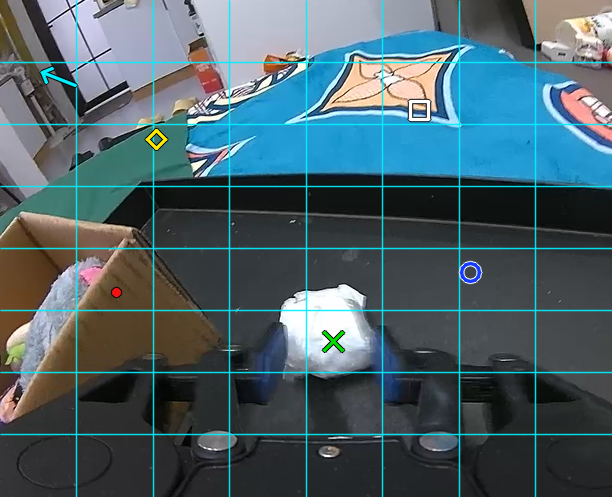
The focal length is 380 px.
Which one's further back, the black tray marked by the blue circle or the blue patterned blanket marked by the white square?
the blue patterned blanket
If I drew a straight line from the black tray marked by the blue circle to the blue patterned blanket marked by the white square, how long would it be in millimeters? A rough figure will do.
205 mm
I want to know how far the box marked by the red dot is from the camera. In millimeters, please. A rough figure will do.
129 mm
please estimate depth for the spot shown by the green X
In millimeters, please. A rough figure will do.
136 mm
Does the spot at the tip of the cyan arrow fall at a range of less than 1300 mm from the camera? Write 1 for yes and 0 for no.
0
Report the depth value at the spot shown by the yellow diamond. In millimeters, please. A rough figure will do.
496 mm
